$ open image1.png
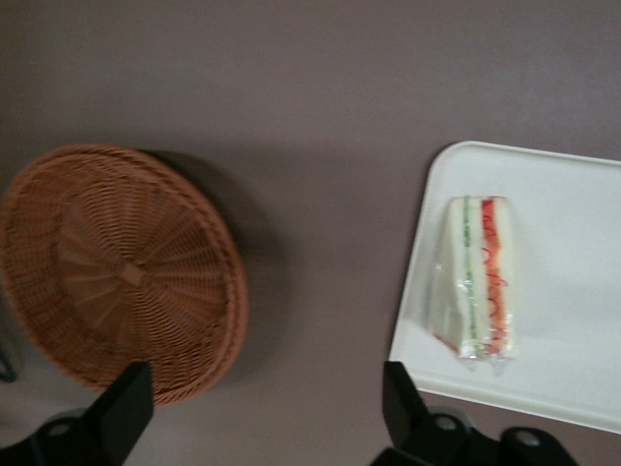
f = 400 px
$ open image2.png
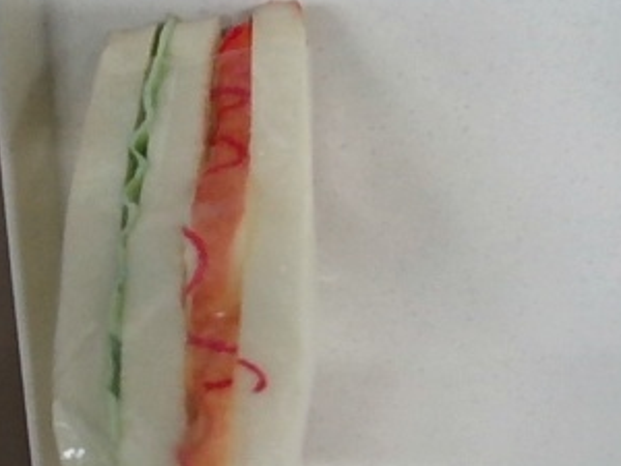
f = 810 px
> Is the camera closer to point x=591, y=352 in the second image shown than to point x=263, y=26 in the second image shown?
No.
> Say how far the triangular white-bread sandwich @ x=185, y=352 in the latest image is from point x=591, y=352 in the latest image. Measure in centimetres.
12
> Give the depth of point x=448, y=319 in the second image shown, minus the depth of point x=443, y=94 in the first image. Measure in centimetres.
-14
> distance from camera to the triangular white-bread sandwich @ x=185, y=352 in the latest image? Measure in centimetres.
14
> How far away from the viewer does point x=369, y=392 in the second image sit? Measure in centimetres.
22
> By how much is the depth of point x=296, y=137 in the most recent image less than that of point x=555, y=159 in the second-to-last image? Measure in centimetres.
18
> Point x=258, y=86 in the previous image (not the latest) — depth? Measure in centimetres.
38
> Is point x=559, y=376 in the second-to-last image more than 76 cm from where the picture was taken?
No.
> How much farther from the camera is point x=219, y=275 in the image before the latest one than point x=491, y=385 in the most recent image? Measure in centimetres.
21
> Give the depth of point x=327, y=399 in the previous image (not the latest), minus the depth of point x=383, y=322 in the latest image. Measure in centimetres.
25
